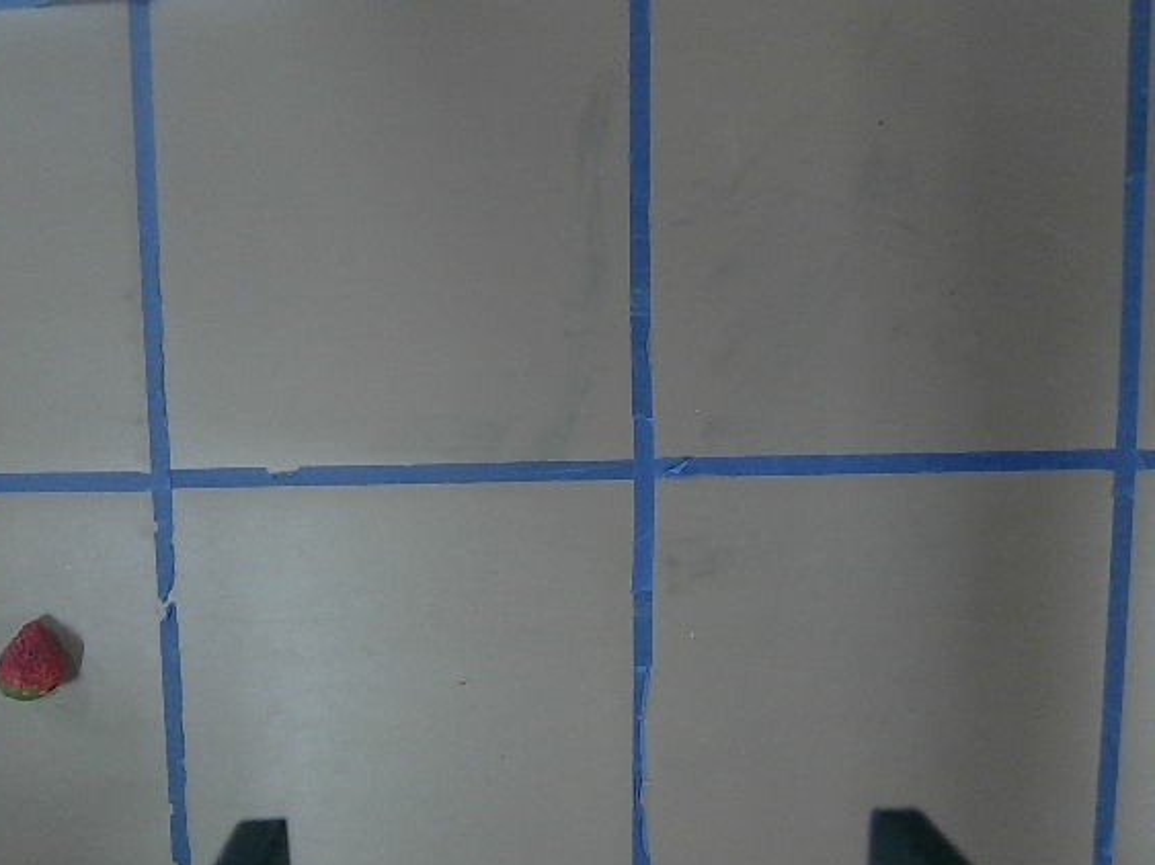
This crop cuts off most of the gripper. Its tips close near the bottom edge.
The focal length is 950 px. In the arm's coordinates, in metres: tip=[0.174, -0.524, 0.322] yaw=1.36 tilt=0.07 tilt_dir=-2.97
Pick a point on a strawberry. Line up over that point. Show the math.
Strawberry: at (31, 665)
Going straight down, the gripper lands at: (549, 583)
Error right in the picture ≈ -0.256 m
Error up in the picture ≈ -0.031 m
Picture right, in the arm's axes = (cos(yaw), sin(yaw)) = (cos(1.36), sin(1.36)) = (0.209, 0.978)
Picture up, in the arm's axes = (-sin(yaw), cos(yaw)) = (-0.978, 0.209)
Move = error right × picture right + error up × picture up = -0.256 × (0.209, 0.978) + (-0.031) × (-0.978, 0.209) = (-0.023, -0.257) m
Goal = tip + move = (0.174, -0.524) + (-0.023, -0.257) = (0.151, -0.781) m
Distance to move = √((-0.023)² + (-0.257)²) = 0.258 m
Lined up before moving (within 0.02 m)? 0.258 ≥ 0.02, so no
